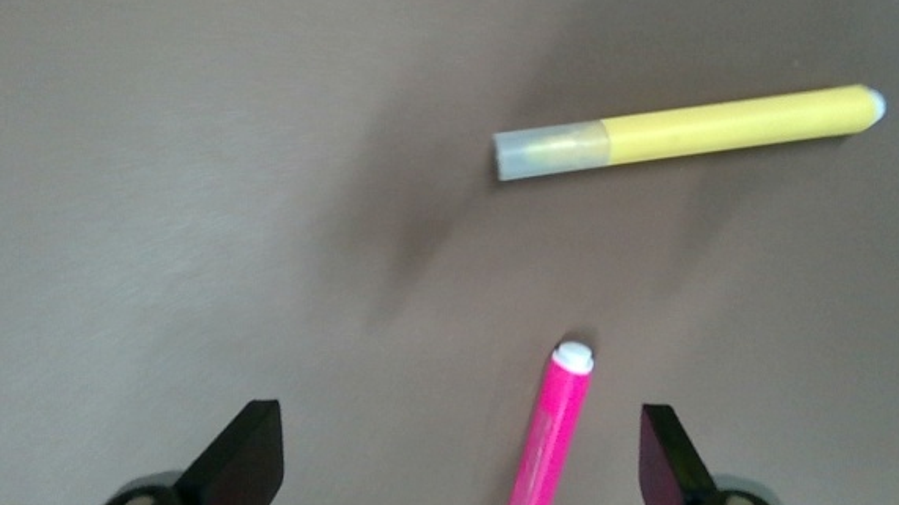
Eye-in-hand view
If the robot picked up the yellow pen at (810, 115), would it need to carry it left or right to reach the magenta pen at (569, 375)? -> Left
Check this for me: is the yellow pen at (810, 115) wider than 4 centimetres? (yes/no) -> No
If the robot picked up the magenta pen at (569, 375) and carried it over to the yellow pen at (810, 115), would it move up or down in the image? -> Up
